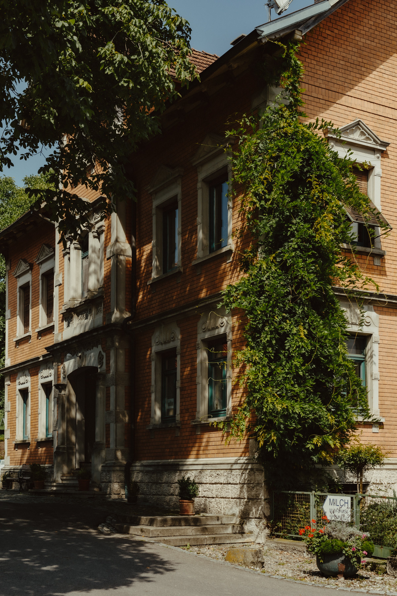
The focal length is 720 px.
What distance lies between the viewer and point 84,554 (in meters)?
10.1

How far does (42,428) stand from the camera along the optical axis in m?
23.6

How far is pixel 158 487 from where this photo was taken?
16.0 meters

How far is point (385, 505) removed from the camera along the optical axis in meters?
11.1

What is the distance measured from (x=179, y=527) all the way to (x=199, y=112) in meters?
8.87

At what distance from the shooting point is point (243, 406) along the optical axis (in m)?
13.1

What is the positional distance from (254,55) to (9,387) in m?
17.7

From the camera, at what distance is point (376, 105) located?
15.6 metres

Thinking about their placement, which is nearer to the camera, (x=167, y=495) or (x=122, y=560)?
(x=122, y=560)

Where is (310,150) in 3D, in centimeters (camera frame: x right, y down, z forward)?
(203, -267, 1301)

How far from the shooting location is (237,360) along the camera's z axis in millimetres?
13219

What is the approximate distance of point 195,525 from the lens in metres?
12.6

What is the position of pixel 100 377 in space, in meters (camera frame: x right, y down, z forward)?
(-2.54, 2.05, 18.61)

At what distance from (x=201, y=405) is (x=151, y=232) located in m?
4.99

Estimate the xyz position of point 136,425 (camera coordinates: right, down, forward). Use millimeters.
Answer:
(-1522, 3146, 17703)

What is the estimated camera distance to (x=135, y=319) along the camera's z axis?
18125 mm

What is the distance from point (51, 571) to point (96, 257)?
12.2 metres

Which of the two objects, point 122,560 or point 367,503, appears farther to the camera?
point 367,503

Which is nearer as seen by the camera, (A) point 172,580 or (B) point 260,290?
(A) point 172,580

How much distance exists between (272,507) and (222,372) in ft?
10.3

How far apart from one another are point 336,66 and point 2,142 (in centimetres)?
709

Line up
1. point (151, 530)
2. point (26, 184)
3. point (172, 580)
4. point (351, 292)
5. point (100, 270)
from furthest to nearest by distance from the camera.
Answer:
point (26, 184), point (100, 270), point (351, 292), point (151, 530), point (172, 580)

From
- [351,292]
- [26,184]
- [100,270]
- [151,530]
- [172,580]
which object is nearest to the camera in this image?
[172,580]
